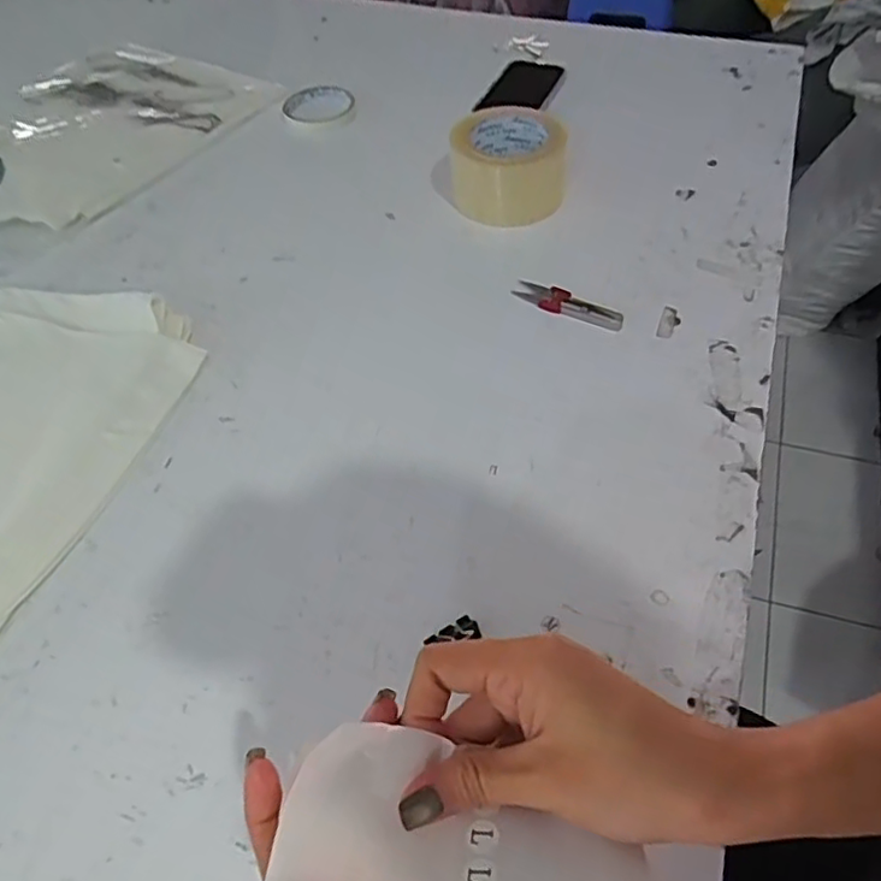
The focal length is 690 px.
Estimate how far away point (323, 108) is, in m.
0.81
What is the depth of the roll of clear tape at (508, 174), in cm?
69.0
